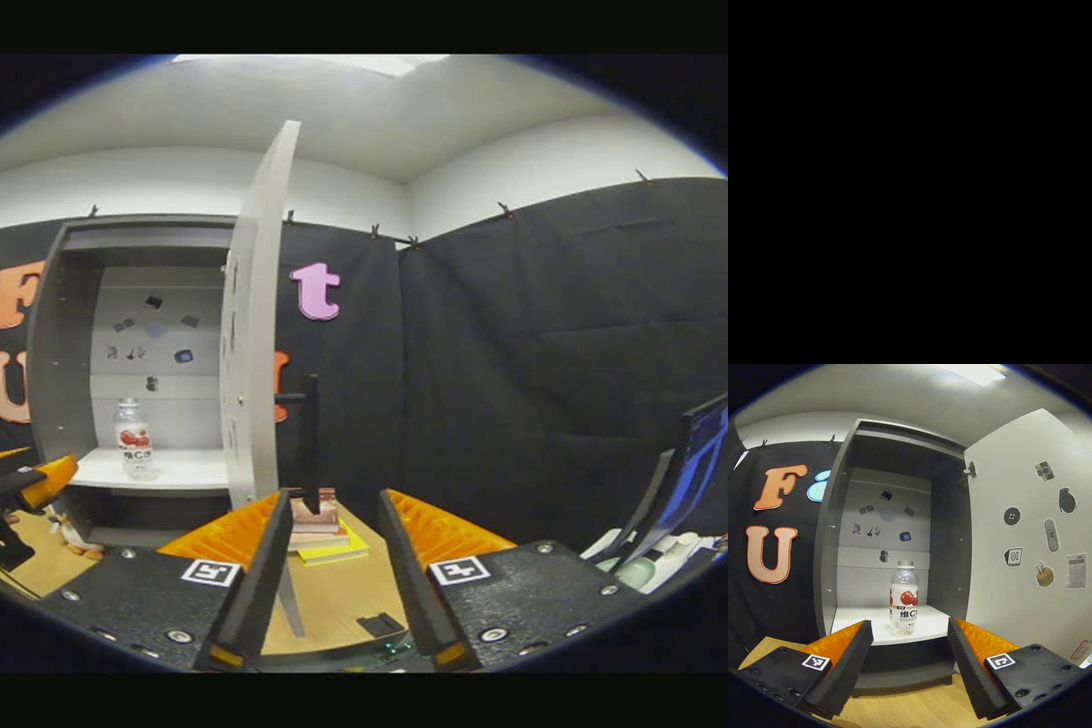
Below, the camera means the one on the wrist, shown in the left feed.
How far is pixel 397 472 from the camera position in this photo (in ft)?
4.350

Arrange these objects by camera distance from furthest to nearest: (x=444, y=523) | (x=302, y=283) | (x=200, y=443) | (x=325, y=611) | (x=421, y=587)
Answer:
(x=302, y=283) → (x=200, y=443) → (x=325, y=611) → (x=444, y=523) → (x=421, y=587)

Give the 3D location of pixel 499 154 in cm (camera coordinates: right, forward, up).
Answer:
(85.9, 142.3, 142.2)

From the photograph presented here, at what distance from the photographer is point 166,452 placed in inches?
28.32

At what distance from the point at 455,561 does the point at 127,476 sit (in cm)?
71.6

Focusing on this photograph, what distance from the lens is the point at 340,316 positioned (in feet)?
4.155

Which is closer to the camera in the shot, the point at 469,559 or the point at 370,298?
the point at 469,559

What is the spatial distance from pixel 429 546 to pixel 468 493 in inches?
46.85

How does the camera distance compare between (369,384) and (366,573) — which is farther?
(369,384)

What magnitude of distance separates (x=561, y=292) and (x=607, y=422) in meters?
0.498

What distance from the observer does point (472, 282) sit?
1200 mm

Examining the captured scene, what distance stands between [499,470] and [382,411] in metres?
0.546

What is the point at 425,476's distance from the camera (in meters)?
1.264

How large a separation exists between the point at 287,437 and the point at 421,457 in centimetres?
56.8

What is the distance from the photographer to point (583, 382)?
33.55 inches

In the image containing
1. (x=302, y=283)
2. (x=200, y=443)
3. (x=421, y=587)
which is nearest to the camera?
(x=421, y=587)

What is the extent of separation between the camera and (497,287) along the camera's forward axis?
3.670ft

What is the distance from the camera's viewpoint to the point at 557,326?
3.068ft

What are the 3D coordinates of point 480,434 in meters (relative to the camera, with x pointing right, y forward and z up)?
(0.435, 1.112, -0.288)

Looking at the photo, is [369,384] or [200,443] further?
[369,384]

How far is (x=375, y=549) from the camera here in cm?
77.0

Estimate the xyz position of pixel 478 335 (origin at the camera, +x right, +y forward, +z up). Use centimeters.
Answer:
(43.5, 116.6, 12.4)

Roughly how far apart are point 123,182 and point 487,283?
200.5cm
